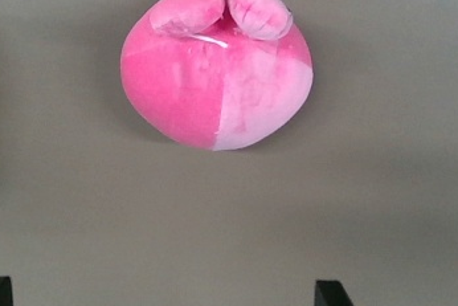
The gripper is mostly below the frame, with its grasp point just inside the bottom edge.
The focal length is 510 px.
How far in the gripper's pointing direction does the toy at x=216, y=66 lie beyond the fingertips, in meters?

Around 0.286 meters to go.

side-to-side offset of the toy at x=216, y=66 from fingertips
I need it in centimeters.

Roughly 2.5 centimeters to the right.

